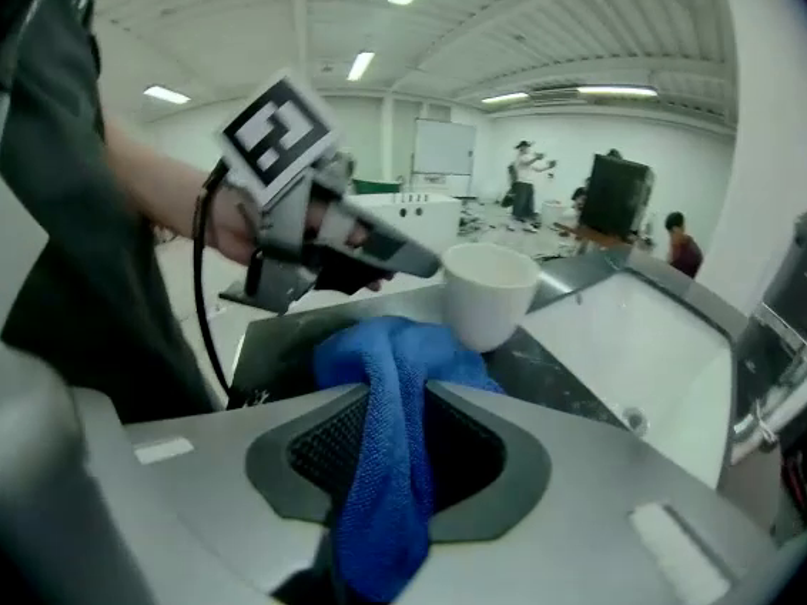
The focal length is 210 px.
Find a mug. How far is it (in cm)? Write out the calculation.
Position in the image: (498, 278)
Opposite edges: (490, 244), (490, 348)
Size in pixels = 348 - 244 = 104 px
Physical size ≈ 9.5 cm
Depth = focal length * physical size / size in pixels = 210 * 9.5 / 104 = 19.2 cm
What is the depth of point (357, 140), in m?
4.57
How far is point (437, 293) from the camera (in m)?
0.28
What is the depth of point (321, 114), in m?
0.10
